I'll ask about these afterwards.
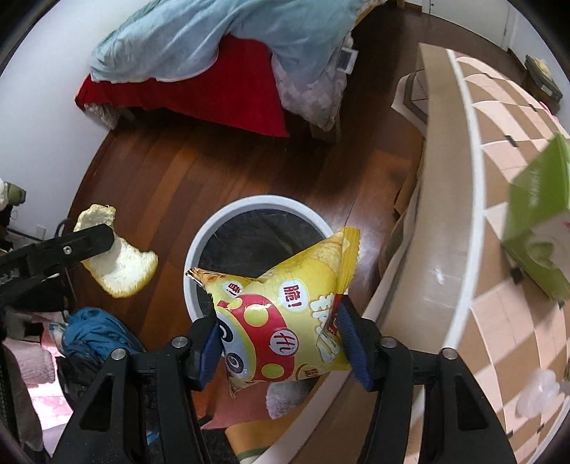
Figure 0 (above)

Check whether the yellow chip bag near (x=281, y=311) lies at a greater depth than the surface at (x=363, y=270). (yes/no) no
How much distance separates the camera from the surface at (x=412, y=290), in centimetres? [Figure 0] The surface at (x=412, y=290) sits about 10.3 cm away.
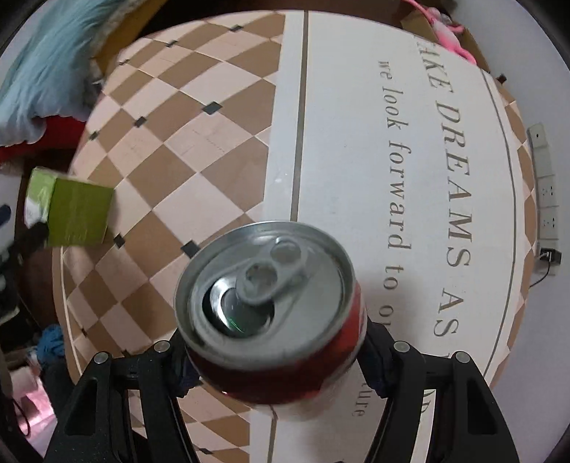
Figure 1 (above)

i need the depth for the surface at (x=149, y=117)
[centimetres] I'd say 16.7 cm.
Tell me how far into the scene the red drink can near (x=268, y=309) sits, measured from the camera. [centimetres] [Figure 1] 6.5 cm or so.
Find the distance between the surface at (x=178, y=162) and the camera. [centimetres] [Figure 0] 78.6 cm.
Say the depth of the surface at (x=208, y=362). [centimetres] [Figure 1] Looks like 6.1 cm.
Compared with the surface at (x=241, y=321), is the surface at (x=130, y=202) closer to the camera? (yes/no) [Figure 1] no
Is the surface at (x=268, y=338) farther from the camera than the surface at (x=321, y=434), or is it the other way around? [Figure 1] It's the surface at (x=321, y=434).
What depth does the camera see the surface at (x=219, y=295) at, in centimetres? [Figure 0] It's roughly 9.3 cm from the lens.
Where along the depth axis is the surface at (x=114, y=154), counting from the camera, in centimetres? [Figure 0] It's 99.4 cm away.
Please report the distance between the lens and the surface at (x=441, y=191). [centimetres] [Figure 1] About 14.1 cm.
